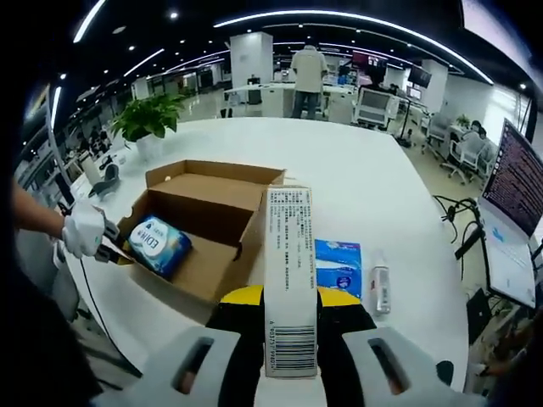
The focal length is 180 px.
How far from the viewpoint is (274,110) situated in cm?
284.5

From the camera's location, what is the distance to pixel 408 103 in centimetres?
218.4

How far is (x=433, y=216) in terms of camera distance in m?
0.380

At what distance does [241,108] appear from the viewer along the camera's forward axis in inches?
150.87

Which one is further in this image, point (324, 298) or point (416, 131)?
point (416, 131)

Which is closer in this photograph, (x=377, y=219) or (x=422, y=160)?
(x=377, y=219)

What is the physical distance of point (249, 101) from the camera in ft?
12.372

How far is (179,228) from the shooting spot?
0.361m

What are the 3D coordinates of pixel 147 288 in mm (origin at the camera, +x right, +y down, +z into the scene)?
(-272, 161, 246)

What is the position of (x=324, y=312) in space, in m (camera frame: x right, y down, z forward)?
(0.019, 0.051, 0.074)

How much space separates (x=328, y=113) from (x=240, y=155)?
261.2cm

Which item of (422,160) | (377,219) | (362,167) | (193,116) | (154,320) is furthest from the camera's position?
(193,116)

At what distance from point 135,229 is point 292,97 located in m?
3.189

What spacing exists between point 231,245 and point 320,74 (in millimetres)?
2557

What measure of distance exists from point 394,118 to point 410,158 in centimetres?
185.2

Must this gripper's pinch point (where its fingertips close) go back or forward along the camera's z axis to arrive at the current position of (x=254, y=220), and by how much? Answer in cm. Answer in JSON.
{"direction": "forward", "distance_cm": 13.8}

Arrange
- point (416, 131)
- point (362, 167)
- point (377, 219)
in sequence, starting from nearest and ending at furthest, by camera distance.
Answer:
point (377, 219) < point (362, 167) < point (416, 131)

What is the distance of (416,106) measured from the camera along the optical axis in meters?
2.327

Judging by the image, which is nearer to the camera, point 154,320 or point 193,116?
point 154,320

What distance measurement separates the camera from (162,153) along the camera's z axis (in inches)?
27.33

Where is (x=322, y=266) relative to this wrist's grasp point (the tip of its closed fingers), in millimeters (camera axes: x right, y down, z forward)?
(40, 27, 105)

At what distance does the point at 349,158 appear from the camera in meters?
0.586

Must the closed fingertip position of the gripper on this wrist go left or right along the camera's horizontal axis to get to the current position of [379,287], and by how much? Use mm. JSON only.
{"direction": "right", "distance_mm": 137}

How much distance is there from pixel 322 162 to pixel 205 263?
453 mm

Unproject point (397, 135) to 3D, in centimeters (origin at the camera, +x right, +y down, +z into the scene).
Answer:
(222.2, -142.4, 283.0)

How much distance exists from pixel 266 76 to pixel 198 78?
2321mm

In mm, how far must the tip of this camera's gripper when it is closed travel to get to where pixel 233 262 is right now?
119
